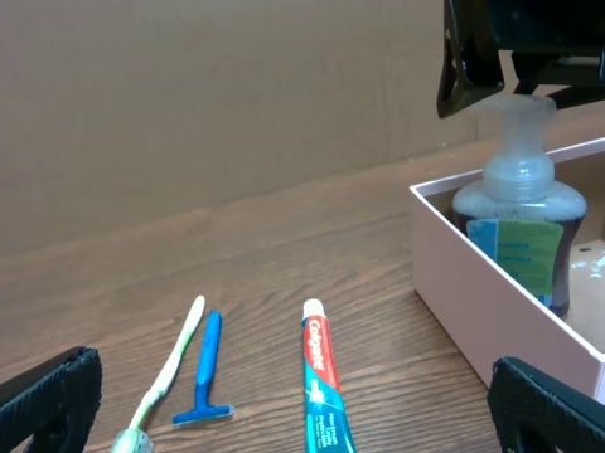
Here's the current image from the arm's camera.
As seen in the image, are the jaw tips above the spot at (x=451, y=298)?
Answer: No.
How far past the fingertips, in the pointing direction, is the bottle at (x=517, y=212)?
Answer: Approx. 6.6 in.
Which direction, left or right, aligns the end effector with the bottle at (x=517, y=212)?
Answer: Right!
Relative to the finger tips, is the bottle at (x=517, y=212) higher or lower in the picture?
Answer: Higher.
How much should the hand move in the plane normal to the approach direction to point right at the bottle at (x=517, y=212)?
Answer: Right 5.6 in, then down 1.3 in.
